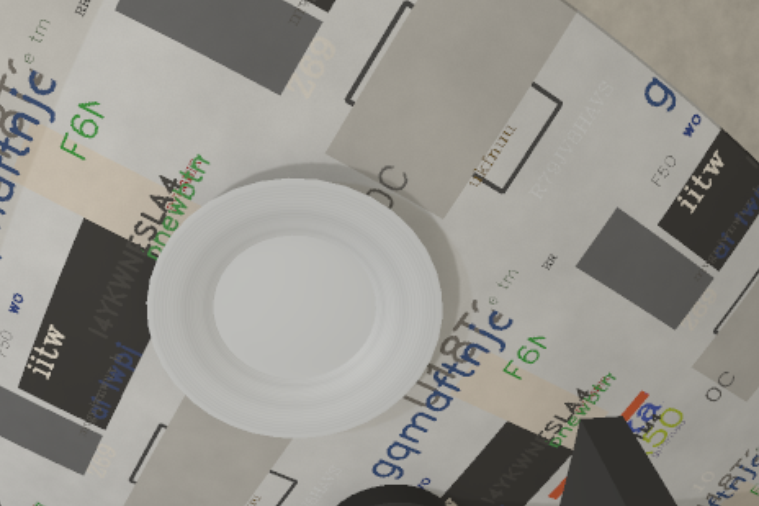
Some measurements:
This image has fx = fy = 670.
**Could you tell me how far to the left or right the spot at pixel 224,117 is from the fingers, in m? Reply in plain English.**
The lateral shift required before the jaws line up with the spot at pixel 224,117 is 0.042 m left.

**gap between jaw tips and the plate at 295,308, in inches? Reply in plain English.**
From the end effector fingertips to the plate at 295,308 it is 10.3 in.

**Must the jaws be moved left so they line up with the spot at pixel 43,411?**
yes

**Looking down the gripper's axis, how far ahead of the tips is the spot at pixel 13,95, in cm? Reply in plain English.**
The remaining forward travel before the fingers are even with the spot at pixel 13,95 is 23.8 cm.

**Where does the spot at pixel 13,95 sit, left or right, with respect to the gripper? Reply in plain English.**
From the hand's current position, the spot at pixel 13,95 is to the left.

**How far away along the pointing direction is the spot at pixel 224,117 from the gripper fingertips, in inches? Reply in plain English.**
Ignoring sideways offset, the spot at pixel 224,117 is ahead of the fingertips along the approach axis by 9.6 in.

